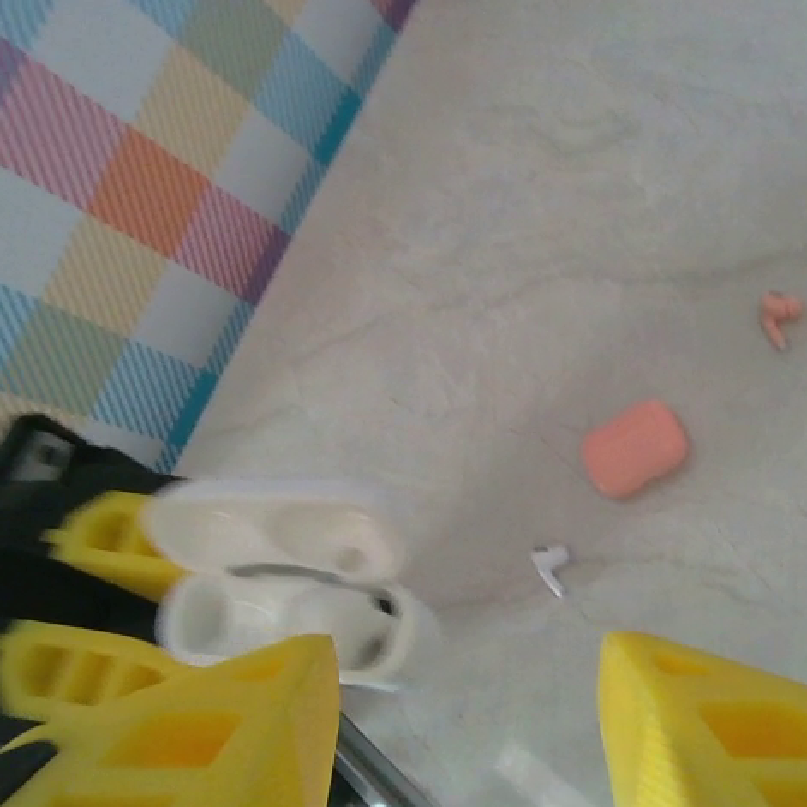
How wide is the orange pebble-shaped case near (634, 449) from the gripper's point of view? Answer in cm. Reply in plain English.
The orange pebble-shaped case near (634, 449): about 4.3 centimetres.
please estimate depth for the held case near (283, 591)
Answer in cm. Reply in plain English.
14.1 centimetres from the camera.
Sanity check: how long is the orange pebble-shaped case near (634, 449) really? Answer in cm. Reply in plain English.
Roughly 6.2 centimetres.
Camera distance of the reddish-orange earbud? Answer in cm. Reply in plain English.
Depth: 37.7 centimetres.
